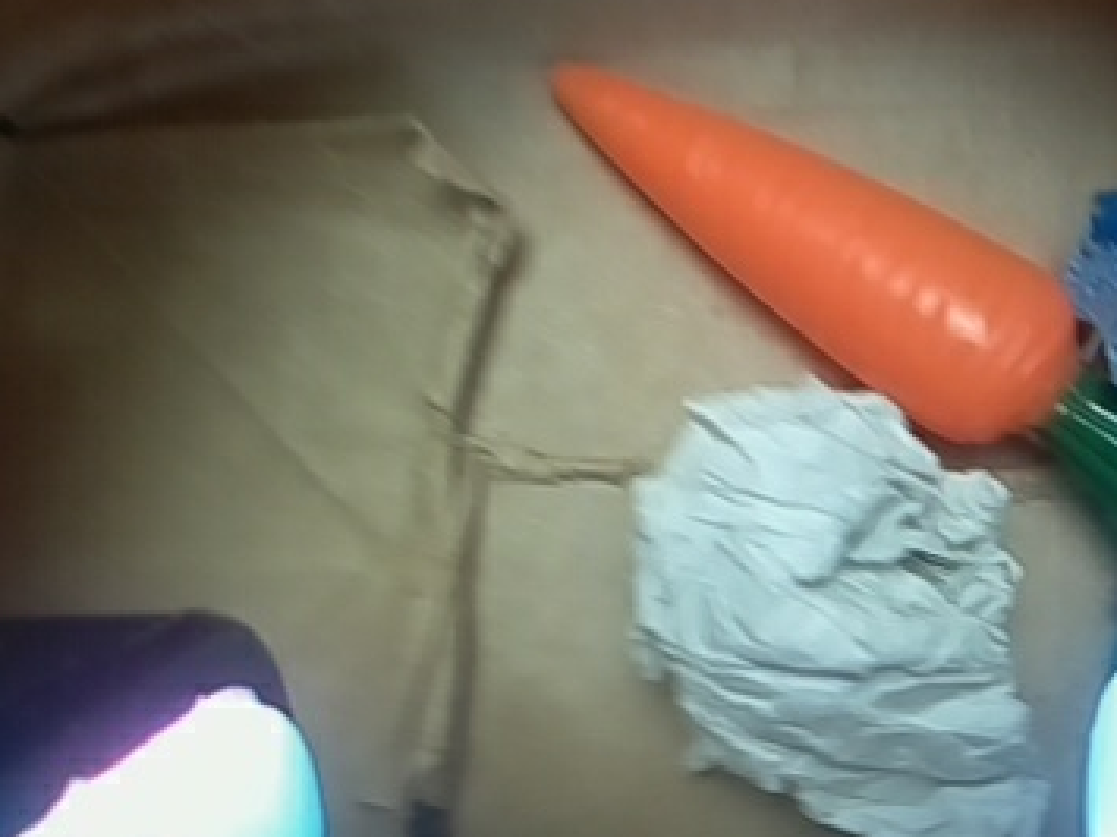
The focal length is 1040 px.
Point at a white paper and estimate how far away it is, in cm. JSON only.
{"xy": [835, 615], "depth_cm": 11.8}
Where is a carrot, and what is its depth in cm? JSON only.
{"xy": [829, 253], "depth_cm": 15.2}
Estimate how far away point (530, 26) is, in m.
0.176
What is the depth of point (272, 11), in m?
0.172
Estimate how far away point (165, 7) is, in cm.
16.7
